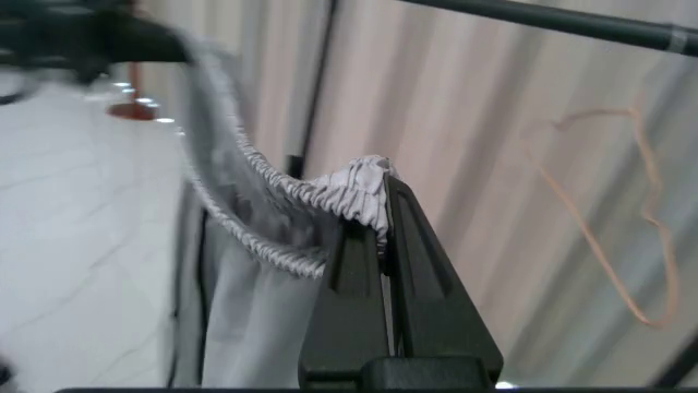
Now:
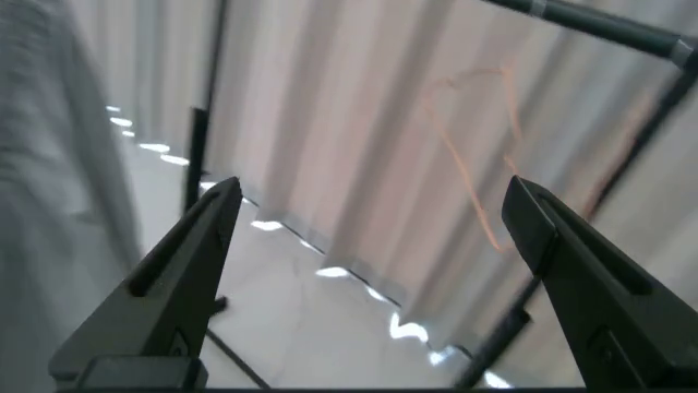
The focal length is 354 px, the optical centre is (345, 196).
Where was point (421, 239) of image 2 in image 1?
[514, 286]
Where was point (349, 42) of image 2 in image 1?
[432, 83]
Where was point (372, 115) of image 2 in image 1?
[457, 154]
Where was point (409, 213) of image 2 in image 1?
[500, 257]
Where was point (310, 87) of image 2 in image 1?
[392, 129]
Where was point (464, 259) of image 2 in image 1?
[567, 311]
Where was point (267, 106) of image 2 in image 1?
[350, 148]
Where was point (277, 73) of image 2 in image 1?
[360, 117]
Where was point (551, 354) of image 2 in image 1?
out of view
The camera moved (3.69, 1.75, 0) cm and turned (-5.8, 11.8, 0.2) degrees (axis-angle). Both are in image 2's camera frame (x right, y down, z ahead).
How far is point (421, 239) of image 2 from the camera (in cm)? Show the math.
Match in image 1: (514, 286)
Lens distortion: small
Corrected for the turn = (514, 286) rotated by (5.8, -11.8, -0.2) degrees = (429, 243)
Disparity in x = 429 - 421 = 8 px, too small to triangulate
Depth by eye ≈ 138.5 cm
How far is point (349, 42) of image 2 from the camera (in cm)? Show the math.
Match in image 1: (432, 83)
Lens distortion: small
Corrected for the turn = (432, 83) rotated by (5.8, -11.8, -0.2) degrees = (359, 46)
Disparity in x = 359 - 349 = 10 px
Pixels from centre = 359 - 345 = 14 px
Depth = (focal length * move right - pixels from centre * move ahead) / disparity = (354 * 3.69 - 14 * 0) / 10 = (1306.26 - 0) / 10 = 1306.26 / 10 = 130.6 cm
